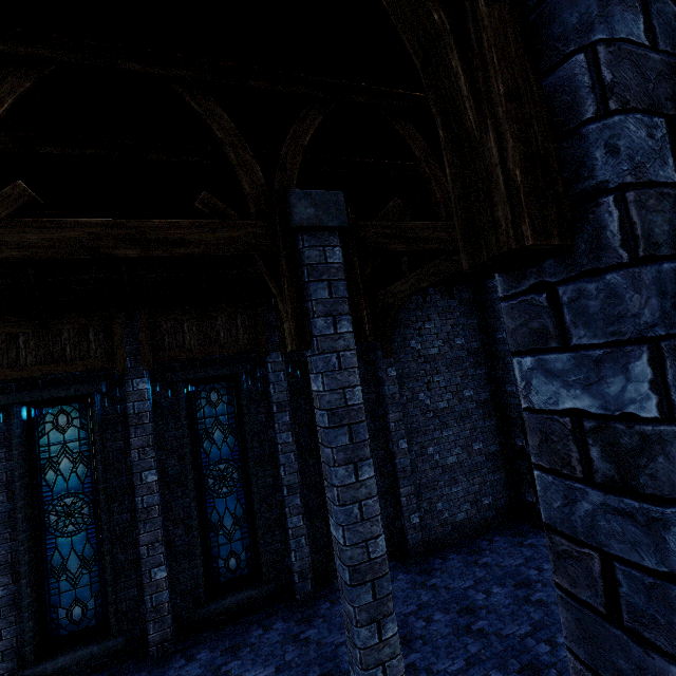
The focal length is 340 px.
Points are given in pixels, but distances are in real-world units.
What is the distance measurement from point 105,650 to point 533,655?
7.90 m

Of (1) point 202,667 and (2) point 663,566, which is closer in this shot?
(2) point 663,566

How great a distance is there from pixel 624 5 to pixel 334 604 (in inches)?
378

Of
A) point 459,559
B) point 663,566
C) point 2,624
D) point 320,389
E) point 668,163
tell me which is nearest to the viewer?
point 663,566

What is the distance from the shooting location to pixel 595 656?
1.06 meters

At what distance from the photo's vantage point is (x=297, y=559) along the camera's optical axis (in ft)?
25.7

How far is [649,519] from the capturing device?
888mm

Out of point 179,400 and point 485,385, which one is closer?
point 179,400

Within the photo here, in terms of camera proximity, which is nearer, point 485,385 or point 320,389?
point 320,389

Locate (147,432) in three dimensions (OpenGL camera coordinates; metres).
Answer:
(-4.05, -2.01, -7.18)

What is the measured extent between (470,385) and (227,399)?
690 cm

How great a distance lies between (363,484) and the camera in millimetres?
3688

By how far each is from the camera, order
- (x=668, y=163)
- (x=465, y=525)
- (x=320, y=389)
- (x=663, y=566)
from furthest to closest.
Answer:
(x=465, y=525) > (x=320, y=389) > (x=668, y=163) > (x=663, y=566)

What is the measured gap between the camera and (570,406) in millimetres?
1051

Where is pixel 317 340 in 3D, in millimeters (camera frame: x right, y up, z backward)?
(-229, -29, -3750)

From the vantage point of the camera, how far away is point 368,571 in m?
3.57

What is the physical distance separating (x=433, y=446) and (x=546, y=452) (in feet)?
29.2

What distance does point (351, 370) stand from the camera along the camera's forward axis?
382 cm

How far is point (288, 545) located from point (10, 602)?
5259mm

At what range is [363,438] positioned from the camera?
3.76 metres

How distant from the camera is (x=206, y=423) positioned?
316 inches

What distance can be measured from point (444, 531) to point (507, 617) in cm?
271

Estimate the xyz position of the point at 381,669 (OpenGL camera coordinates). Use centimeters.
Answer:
(45, -342, -349)
